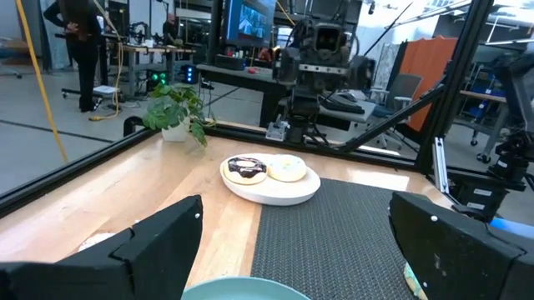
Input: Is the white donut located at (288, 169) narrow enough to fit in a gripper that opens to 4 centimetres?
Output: no
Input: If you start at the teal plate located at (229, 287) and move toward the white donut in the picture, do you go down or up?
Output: up
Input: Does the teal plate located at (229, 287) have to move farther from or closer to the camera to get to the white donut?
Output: farther
